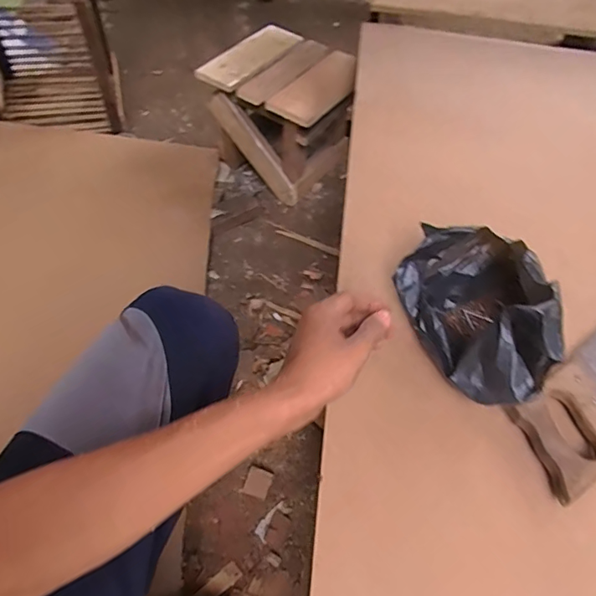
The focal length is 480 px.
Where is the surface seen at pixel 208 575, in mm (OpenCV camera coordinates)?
(-132, 407, 699)

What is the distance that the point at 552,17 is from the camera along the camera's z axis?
3.381ft

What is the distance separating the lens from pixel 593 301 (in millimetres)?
616

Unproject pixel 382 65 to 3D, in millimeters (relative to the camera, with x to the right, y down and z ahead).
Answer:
(165, -455, 934)

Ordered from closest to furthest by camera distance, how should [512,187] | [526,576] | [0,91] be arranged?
1. [526,576]
2. [512,187]
3. [0,91]

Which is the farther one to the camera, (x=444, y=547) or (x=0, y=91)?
(x=0, y=91)

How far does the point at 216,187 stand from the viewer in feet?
3.786

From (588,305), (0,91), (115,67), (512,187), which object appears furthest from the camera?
(115,67)

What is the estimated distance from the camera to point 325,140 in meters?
1.245

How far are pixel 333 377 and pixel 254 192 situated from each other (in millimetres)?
935

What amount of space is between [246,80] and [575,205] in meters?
0.723

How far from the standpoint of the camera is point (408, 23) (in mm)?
1046

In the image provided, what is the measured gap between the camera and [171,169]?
45.31 inches

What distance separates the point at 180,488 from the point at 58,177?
0.945 meters

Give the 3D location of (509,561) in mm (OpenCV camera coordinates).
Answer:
(194, 242, 437)

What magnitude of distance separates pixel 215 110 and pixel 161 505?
0.962 m

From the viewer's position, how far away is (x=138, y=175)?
3.691 ft

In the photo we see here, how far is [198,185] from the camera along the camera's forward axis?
1.143 m

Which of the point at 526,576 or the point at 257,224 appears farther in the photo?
the point at 257,224

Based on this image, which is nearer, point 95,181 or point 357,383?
point 357,383

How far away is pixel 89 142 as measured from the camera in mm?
1173

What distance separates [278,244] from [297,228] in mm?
87

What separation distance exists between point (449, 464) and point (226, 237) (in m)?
0.746
